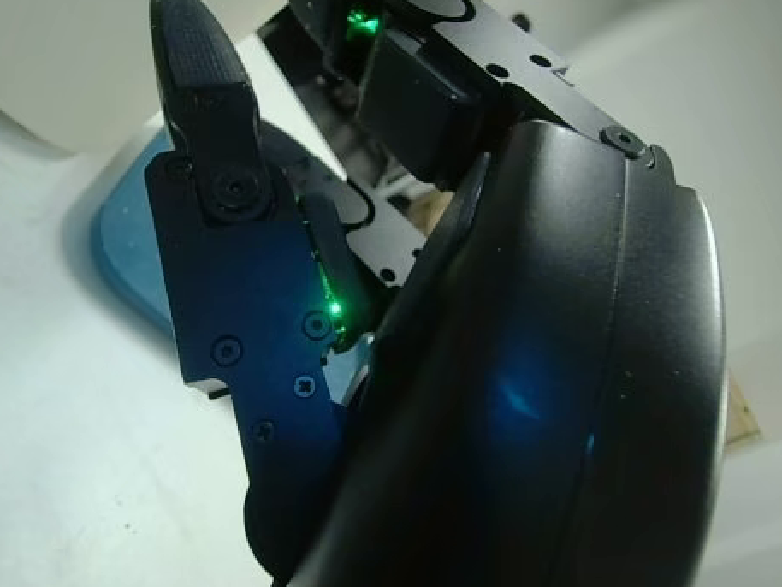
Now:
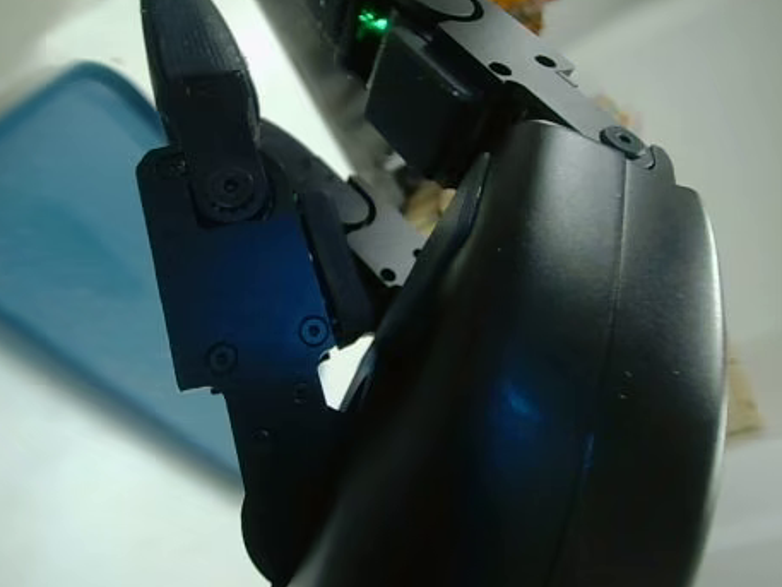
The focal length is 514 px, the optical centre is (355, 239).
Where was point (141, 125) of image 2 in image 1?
hidden
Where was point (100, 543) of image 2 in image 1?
hidden
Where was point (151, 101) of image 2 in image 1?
hidden
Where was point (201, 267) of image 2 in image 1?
on the gripper
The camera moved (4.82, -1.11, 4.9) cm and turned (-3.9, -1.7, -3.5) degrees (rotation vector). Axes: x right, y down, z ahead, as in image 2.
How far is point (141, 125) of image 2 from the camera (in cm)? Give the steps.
In image 1: hidden, so can't triangulate
Depth ≈ 31.4 cm
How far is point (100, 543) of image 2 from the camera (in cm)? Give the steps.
In image 1: hidden, so can't triangulate
Depth ≈ 20.3 cm
